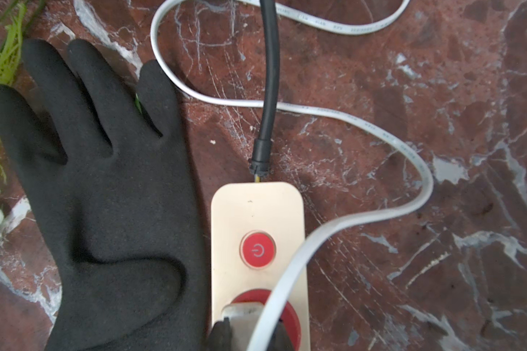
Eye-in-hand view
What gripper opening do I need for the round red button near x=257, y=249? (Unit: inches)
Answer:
My estimate is 0.6 in.
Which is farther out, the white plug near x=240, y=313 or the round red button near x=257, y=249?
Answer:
The round red button is further.
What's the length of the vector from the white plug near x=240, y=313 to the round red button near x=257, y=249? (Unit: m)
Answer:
Looks like 0.031 m.
